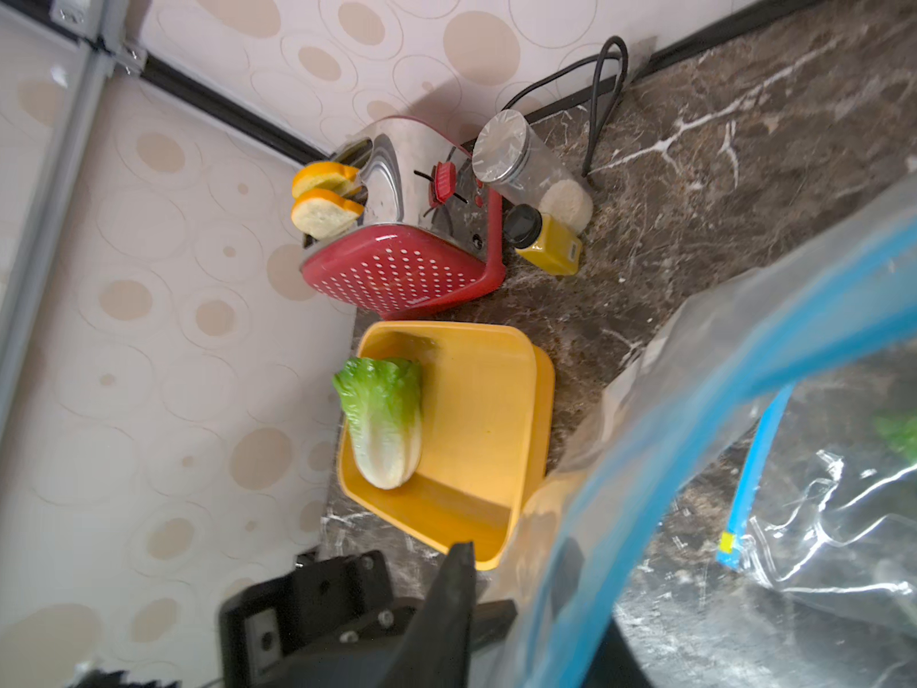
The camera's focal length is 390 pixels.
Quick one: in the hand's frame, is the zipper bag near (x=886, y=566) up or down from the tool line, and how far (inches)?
5.5 in down
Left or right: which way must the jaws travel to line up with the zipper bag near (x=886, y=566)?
right
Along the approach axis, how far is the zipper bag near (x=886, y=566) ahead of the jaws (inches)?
about 3.9 in
